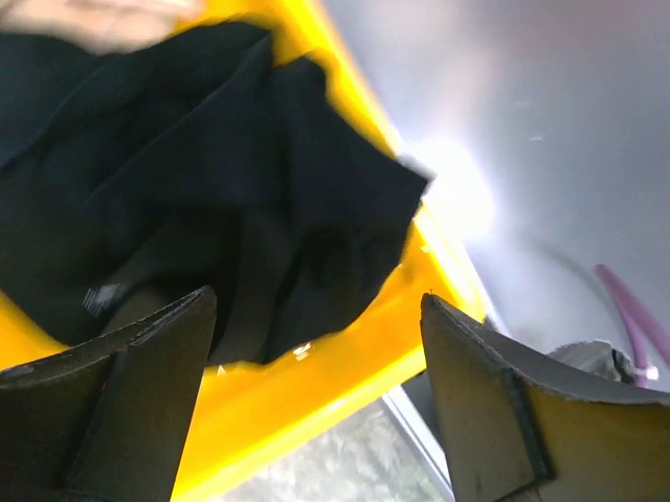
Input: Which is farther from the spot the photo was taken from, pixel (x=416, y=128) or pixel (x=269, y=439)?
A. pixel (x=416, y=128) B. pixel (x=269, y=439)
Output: A
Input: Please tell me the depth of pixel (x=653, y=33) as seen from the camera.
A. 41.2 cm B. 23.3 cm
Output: B
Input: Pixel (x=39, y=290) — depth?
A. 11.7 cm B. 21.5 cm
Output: B
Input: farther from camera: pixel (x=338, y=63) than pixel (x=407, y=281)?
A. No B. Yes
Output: A
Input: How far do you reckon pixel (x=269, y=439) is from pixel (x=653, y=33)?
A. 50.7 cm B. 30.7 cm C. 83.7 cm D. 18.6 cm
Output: B
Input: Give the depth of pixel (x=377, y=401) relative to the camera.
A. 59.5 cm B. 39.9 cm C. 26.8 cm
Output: C
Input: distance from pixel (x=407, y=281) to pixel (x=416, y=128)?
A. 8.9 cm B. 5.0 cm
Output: A
